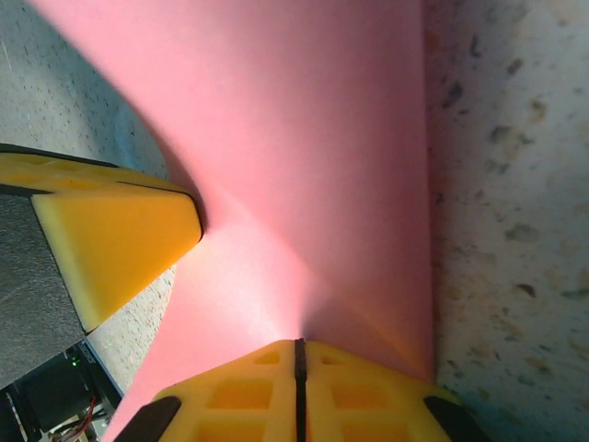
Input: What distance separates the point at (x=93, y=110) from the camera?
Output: 150 mm
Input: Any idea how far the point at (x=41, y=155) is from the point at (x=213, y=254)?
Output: 63 mm
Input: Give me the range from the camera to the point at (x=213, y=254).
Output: 113 mm
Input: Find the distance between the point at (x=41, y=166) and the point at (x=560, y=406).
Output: 128 mm
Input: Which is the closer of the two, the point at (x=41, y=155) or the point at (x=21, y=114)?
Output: the point at (x=41, y=155)
